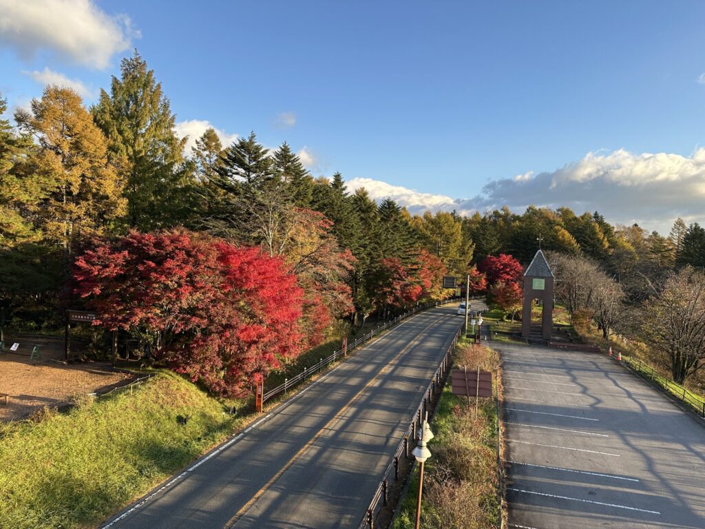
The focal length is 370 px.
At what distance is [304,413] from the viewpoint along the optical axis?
1655cm

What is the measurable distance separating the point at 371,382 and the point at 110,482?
13.0 meters

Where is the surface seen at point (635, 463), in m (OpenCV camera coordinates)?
(10.12, 7.12, 13.28)

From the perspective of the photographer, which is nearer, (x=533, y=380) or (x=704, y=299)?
(x=533, y=380)

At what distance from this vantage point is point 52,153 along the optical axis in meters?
22.1

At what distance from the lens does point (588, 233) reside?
2842 inches

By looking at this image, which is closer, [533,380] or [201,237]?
[201,237]

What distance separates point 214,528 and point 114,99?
30.9m

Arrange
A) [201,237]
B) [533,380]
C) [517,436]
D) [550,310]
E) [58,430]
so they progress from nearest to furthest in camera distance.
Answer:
[58,430]
[517,436]
[201,237]
[533,380]
[550,310]

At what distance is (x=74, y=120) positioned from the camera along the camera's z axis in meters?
22.9

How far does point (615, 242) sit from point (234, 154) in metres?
83.5

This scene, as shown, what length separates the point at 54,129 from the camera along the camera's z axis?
74.3ft

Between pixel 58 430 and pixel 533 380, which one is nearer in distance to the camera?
pixel 58 430

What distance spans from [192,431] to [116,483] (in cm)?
360

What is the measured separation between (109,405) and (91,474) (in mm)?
2983

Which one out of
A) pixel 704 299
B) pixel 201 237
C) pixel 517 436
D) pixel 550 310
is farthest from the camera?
pixel 550 310

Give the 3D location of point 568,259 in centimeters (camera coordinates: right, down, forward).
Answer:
(3420, -82, 5891)

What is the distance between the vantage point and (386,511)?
33.2 feet

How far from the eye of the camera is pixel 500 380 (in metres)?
22.5

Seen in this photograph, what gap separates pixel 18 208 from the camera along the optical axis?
81.5ft

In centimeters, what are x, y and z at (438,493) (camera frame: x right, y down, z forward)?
(230, 609, 990)

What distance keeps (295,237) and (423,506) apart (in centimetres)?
1839

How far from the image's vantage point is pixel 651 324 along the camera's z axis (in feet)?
96.9
